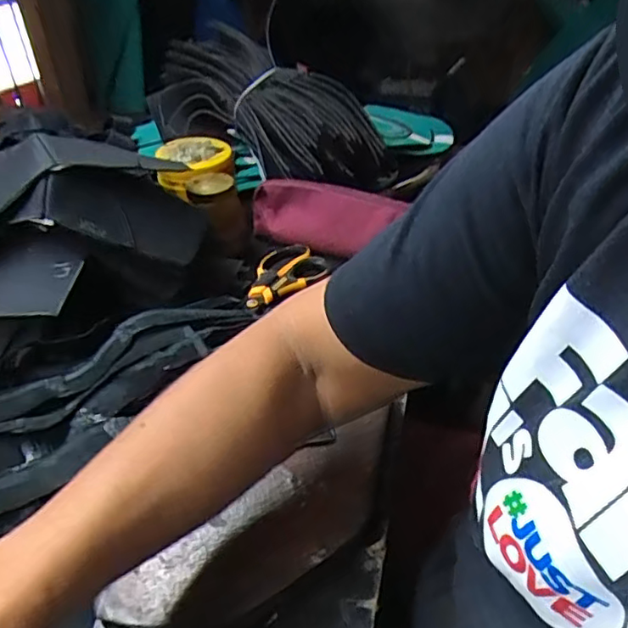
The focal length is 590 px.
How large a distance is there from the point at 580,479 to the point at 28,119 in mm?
973

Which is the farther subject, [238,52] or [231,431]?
[238,52]

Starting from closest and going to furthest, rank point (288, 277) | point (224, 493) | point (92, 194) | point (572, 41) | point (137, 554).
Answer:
point (137, 554), point (224, 493), point (92, 194), point (288, 277), point (572, 41)

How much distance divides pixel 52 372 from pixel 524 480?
1.335ft

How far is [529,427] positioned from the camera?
0.246 metres

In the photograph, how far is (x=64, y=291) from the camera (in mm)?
510

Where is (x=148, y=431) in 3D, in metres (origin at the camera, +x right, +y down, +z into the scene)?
(-0.088, 0.063, 0.314)

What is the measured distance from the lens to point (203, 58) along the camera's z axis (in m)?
0.828

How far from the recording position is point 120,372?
456 mm

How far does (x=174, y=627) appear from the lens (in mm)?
340

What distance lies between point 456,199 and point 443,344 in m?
0.077

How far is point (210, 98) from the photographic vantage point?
0.799 m

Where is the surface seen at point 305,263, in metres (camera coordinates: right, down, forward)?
(-0.009, -0.056, 0.654)

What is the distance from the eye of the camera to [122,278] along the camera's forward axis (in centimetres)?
53.2

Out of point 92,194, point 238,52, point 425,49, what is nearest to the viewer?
point 92,194

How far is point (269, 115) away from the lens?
731mm

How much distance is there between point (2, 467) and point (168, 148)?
41.7 cm

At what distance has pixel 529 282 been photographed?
26.2cm

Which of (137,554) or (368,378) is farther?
(368,378)

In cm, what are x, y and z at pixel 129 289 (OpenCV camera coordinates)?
(-16.6, -2.2, 53.3)

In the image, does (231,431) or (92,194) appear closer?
(231,431)

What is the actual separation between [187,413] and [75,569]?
90 mm

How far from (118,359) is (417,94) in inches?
67.22
